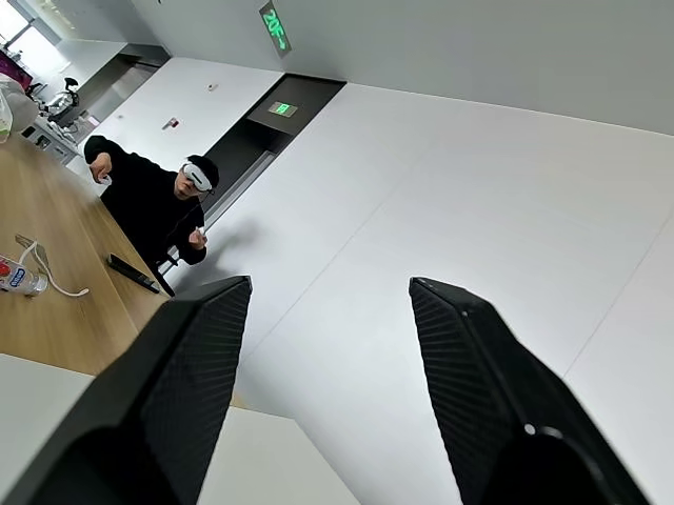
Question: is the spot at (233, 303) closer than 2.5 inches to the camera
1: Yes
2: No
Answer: 2

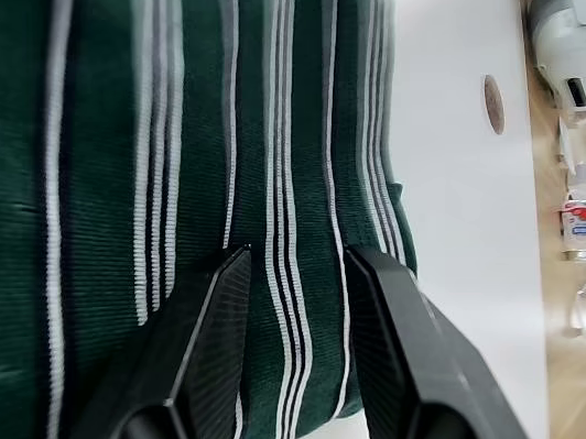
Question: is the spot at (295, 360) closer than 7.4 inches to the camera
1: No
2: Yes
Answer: 2

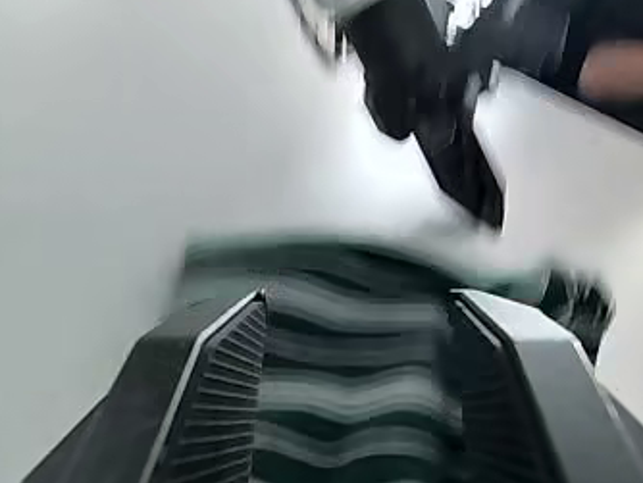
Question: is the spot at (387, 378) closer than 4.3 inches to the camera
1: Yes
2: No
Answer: 2

